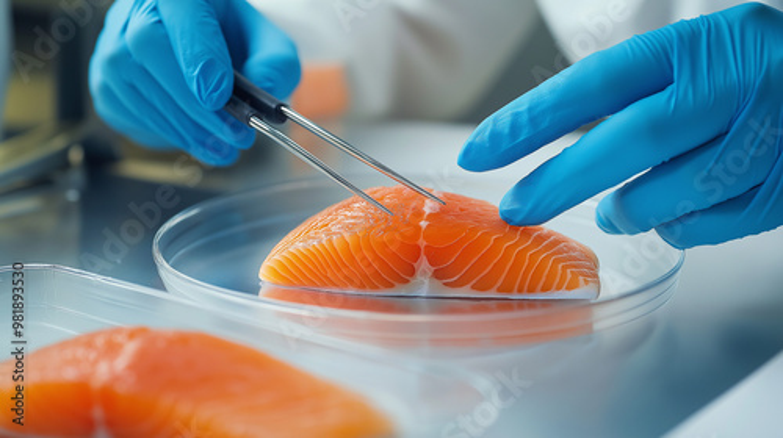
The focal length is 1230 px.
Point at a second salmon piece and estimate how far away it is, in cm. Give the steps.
Location: (431, 252)
Endpoints: (281, 243), (597, 262)
Span in pixels = sqrt((597 - 281)**2 + (262 - 243)**2) = 317 px
True span ~ 11.3 cm
Distance = focal length * true span / span in pixels = 1230 * 11.3 / 317 = 43.8 cm
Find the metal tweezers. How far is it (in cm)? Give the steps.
Location: (281, 113)
Endpoints: (234, 94), (445, 204)
Span in pixels = sqrt((445 - 234)**2 + (204 - 94)**2) = 238 px
True span ~ 9.1 cm
Distance = focal length * true span / span in pixels = 1230 * 9.1 / 238 = 47.0 cm
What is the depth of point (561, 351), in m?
0.394
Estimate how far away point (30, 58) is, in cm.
58.6
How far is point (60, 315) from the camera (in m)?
0.382
